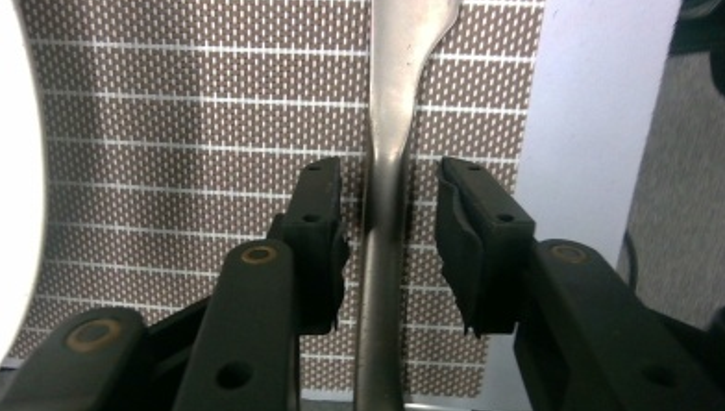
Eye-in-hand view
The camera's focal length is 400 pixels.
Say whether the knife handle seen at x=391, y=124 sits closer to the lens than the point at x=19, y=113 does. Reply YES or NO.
NO
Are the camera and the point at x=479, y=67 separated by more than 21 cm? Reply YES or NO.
NO
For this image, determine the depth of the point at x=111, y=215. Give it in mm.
approx. 119 mm
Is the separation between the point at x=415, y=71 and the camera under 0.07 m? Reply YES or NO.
NO
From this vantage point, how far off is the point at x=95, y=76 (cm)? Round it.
approx. 11 cm
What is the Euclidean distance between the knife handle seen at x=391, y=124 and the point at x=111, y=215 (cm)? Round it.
approx. 9 cm
